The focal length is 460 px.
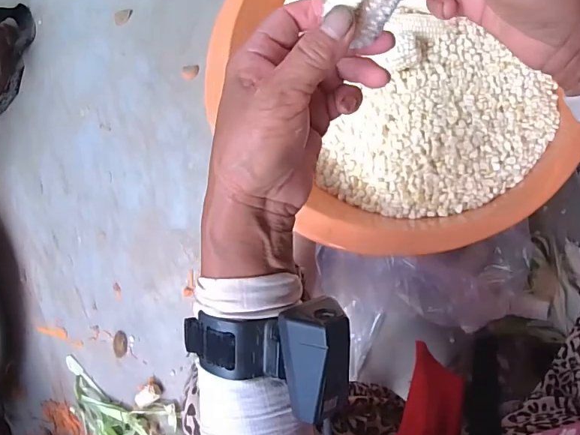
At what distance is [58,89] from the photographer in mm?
954

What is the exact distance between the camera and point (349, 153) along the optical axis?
0.612 metres

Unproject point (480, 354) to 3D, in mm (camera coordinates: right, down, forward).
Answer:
(264, 199, 597)

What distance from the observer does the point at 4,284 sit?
101.8 centimetres

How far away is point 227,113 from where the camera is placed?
0.761ft

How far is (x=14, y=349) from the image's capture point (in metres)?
1.019

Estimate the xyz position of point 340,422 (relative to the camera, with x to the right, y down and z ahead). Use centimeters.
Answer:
(3.7, 17.8, 37.3)

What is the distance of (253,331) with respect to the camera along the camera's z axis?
0.820ft

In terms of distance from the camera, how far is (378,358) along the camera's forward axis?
0.717 meters

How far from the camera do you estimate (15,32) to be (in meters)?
1.008

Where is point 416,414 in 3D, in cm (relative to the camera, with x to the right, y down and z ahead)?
(11.4, 19.0, 40.1)

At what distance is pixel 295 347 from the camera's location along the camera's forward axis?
0.233 meters
